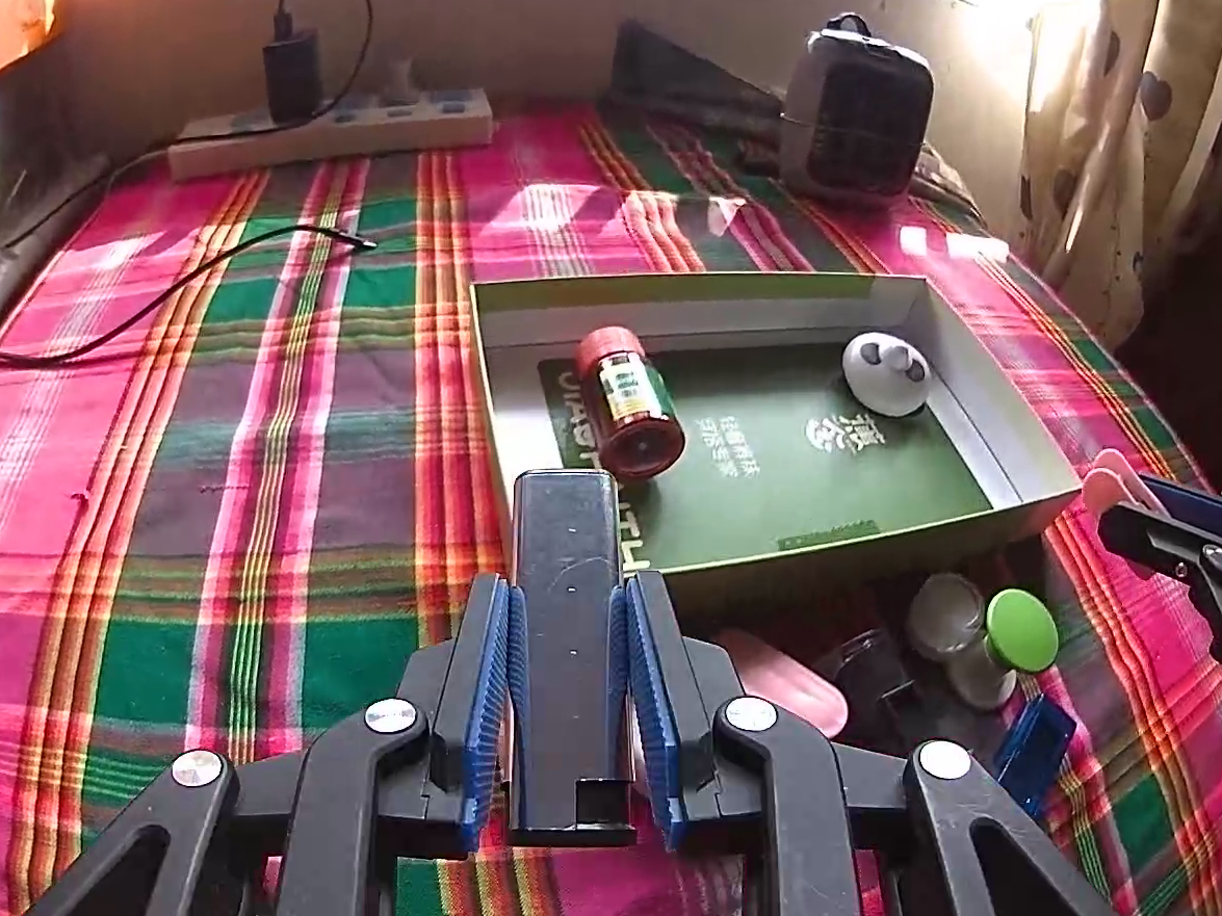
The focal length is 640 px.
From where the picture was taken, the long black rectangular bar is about 12.4 centimetres away.
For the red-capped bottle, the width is 2.8 centimetres.
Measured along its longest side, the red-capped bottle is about 6.2 centimetres.
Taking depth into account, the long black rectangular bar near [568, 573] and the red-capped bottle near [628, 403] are 10.6 centimetres apart.
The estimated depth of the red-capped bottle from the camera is 22.1 centimetres.
